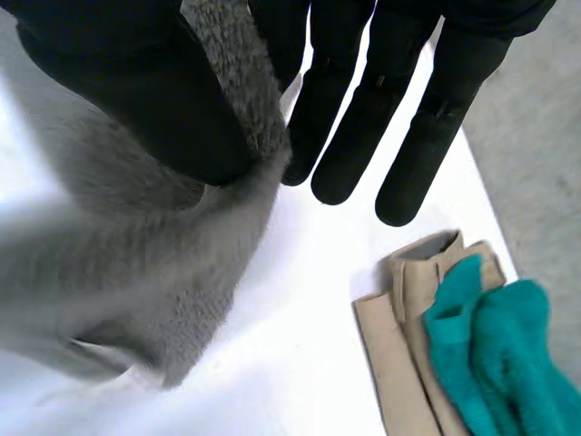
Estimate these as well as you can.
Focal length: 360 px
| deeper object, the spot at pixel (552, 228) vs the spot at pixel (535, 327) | the spot at pixel (552, 228) |
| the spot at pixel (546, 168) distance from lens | 22.0 inches |
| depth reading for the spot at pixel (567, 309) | 23.0 inches |
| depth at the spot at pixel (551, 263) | 23.0 inches |
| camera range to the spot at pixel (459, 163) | 22.7 inches |
